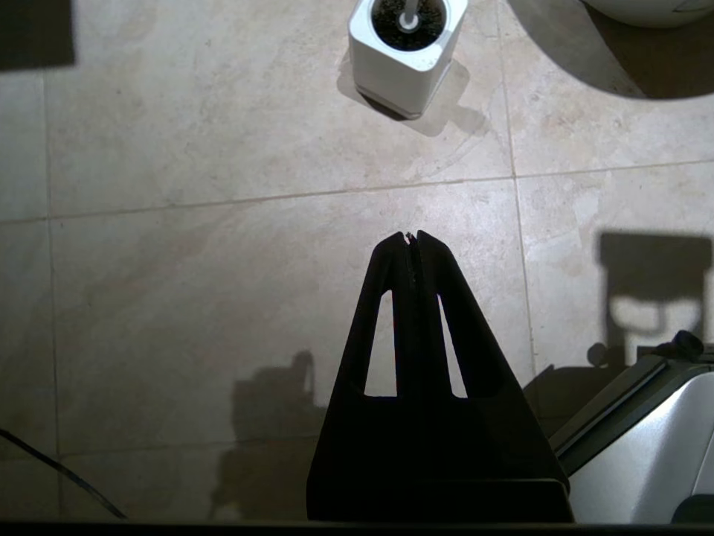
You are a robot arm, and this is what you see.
closest between the surface at 547,210 and the surface at 708,430: surface at 708,430
camera range to the surface at 288,343 (centimeters): 61.2
depth gap the surface at 650,273 vs the surface at 617,399 (centimeters): 22.3
distance from camera to the surface at 248,106 (centimeters): 63.7
the surface at 616,91 distance from lens (centimeters): 61.7
